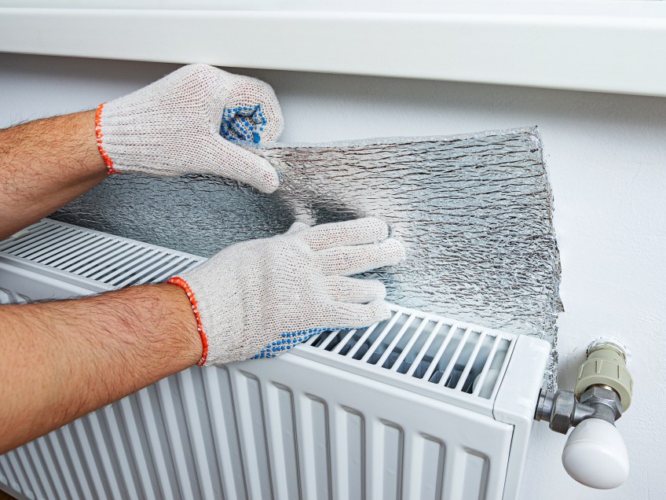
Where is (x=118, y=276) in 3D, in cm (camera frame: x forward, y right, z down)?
(63, -26, 3)

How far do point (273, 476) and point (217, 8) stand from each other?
0.52m

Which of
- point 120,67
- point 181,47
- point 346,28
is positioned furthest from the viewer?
point 120,67

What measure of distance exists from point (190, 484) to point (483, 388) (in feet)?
1.47

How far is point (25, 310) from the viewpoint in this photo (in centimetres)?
45

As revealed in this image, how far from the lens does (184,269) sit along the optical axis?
64 cm

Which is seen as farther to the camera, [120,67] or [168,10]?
[120,67]

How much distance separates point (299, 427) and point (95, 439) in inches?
15.0

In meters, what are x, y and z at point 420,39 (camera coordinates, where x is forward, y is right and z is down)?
(0.43, 0.07, -0.17)

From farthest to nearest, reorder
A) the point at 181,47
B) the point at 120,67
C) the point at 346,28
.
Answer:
the point at 120,67
the point at 181,47
the point at 346,28

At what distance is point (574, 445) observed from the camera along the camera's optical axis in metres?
0.42

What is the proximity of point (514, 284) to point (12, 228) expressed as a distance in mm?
593

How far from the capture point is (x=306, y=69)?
49cm

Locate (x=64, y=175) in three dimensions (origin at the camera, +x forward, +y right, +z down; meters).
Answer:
(0.60, -0.30, -0.08)

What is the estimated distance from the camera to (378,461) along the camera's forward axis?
51 cm

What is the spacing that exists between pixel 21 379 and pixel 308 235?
0.27 meters

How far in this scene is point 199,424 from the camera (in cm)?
63

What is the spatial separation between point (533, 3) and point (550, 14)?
0.02m

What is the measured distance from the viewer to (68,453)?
817 millimetres

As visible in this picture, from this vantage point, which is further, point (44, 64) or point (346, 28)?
point (44, 64)

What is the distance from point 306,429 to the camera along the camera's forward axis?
0.54 meters

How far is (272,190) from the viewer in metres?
0.55

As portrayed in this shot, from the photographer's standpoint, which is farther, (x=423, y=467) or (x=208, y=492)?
(x=208, y=492)
